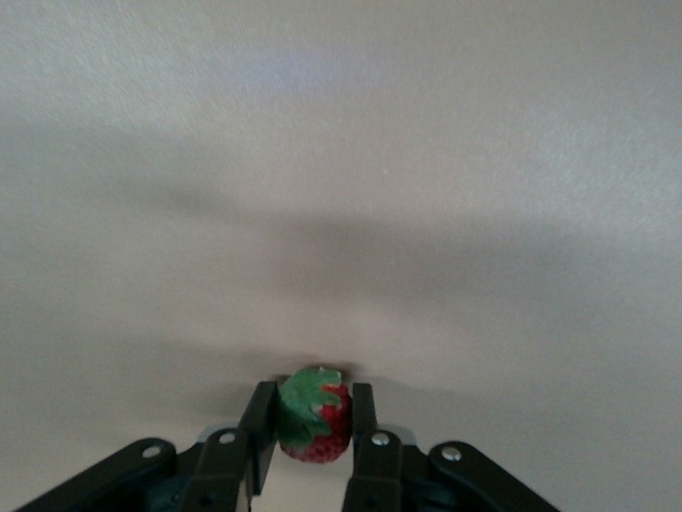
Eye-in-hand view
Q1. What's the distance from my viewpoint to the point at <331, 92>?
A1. 13.7 centimeters

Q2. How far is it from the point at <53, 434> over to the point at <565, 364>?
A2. 20.4 centimeters

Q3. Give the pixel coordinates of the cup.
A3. not in frame

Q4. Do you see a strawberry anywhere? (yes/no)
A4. yes

